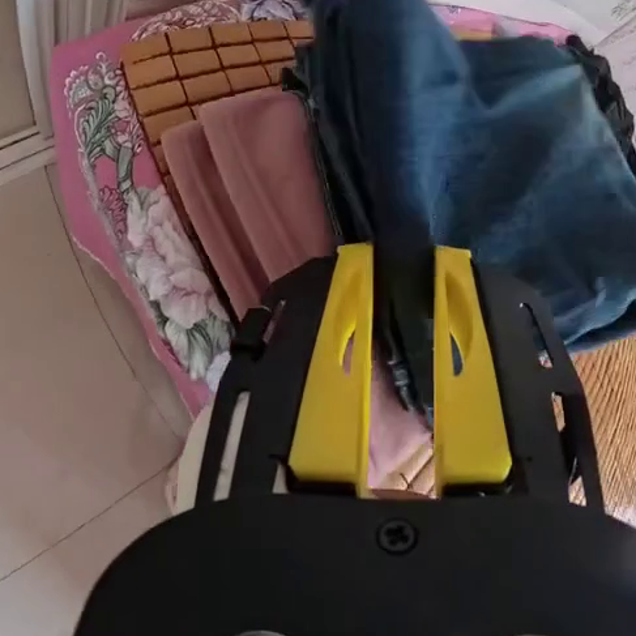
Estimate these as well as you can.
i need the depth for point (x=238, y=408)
about 0.081 m
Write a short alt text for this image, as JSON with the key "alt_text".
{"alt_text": "A black and yellow gripper over a bed with folded pink fabric, blue denim, a brown tiled mat and a flowered sheet."}
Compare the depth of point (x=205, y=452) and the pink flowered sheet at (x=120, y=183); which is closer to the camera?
point (x=205, y=452)
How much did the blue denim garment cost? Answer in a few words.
Can't tell from the photo.
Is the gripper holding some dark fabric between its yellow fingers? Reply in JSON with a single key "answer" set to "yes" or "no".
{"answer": "yes"}
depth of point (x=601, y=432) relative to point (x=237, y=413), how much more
about 0.394 m
